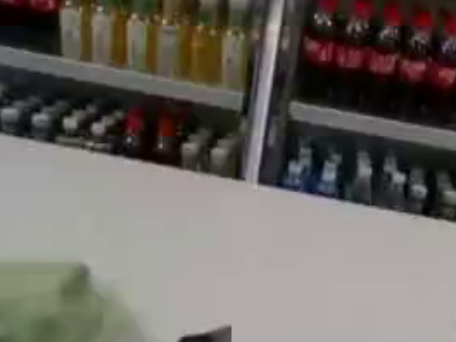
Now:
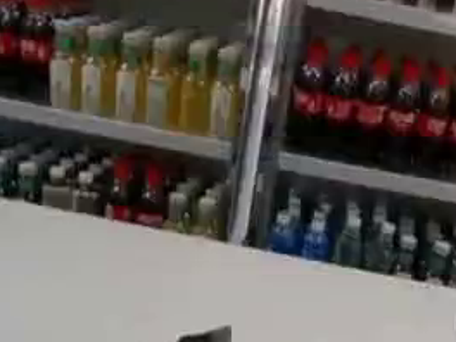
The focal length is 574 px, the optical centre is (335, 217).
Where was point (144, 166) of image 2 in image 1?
[156, 117]
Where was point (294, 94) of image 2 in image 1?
[305, 43]
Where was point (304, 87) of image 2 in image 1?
[315, 36]
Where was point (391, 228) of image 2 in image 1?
[401, 178]
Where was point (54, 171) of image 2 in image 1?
[67, 123]
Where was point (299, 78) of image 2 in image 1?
[310, 27]
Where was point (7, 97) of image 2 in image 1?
[18, 47]
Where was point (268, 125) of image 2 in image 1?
[279, 74]
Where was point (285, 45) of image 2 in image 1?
out of view
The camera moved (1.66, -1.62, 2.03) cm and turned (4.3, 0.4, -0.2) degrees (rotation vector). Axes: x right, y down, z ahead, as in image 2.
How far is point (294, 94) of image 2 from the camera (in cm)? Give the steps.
Match in image 1: (305, 43)
Lens distortion: small
Corrected for the turn = (305, 43) rotated by (-4.3, -0.4, 0.2) degrees = (302, 89)
Parallax in x = 302 - 294 = 8 px, too small to triangulate
Estimated depth ≈ 127.2 cm
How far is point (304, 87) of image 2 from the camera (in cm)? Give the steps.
Match in image 1: (315, 36)
Lens distortion: small
Corrected for the turn = (315, 36) rotated by (-4.3, -0.4, 0.2) degrees = (312, 82)
Parallax in x = 312 - 304 = 8 px, too small to triangulate
Estimated depth ≈ 127.6 cm
